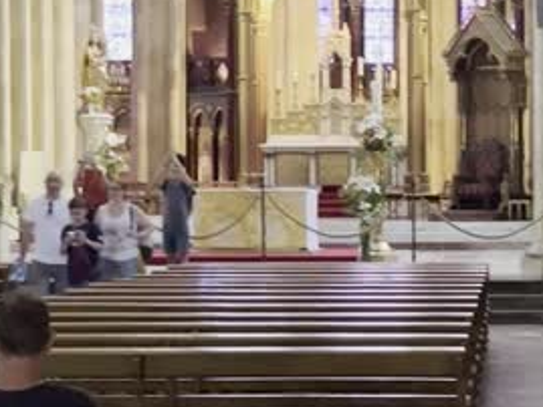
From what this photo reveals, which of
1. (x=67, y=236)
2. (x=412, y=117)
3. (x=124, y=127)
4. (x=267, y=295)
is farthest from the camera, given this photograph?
(x=124, y=127)

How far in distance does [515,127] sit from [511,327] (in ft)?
54.3

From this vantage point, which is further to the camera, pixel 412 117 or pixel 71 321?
pixel 412 117

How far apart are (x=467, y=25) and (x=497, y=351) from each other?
752 inches

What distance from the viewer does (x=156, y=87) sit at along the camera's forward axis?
3596 centimetres

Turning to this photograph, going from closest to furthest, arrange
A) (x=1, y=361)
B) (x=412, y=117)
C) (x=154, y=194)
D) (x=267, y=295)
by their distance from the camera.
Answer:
1. (x=1, y=361)
2. (x=267, y=295)
3. (x=154, y=194)
4. (x=412, y=117)

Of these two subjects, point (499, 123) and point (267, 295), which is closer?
point (267, 295)

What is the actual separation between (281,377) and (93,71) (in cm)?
2501

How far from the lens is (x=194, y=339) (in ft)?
30.4

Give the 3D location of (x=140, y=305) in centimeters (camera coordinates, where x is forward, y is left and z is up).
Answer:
(1161, 84, -66)

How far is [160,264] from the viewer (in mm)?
25583

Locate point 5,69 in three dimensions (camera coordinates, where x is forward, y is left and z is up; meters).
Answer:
(28.05, 4.10, 2.07)

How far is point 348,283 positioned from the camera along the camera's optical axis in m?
14.6

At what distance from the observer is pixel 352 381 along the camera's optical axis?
875cm

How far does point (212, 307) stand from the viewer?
38.9 ft

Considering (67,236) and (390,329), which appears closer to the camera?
(390,329)

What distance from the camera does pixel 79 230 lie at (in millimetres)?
15760

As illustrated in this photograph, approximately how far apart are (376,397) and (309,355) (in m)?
0.52

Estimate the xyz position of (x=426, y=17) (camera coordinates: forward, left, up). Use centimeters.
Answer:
(3881, -337, 405)

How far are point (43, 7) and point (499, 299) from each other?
1163cm

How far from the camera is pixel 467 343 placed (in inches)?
371

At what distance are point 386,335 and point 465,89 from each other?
26.7 metres

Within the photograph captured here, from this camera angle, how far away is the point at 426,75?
127 feet
